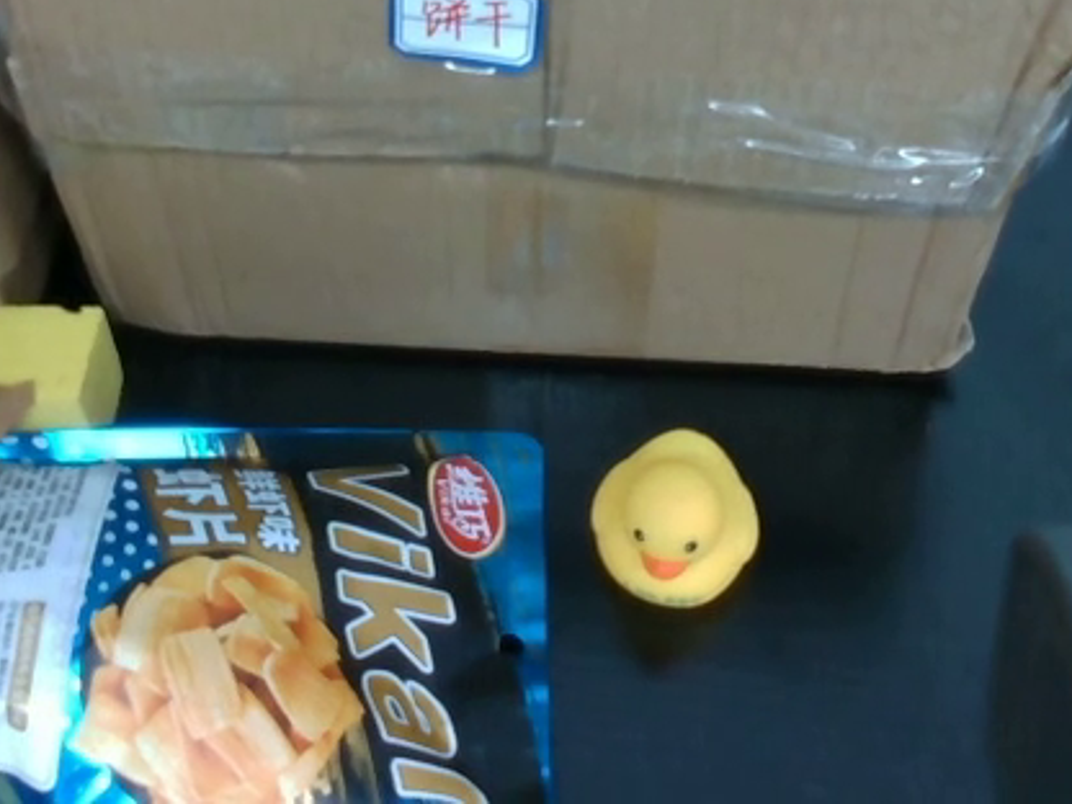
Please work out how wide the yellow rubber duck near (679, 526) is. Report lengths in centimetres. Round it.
5 centimetres

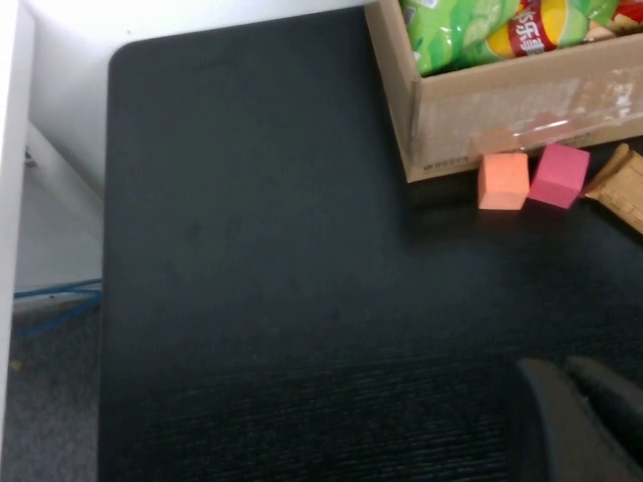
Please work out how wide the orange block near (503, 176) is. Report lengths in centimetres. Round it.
4 centimetres

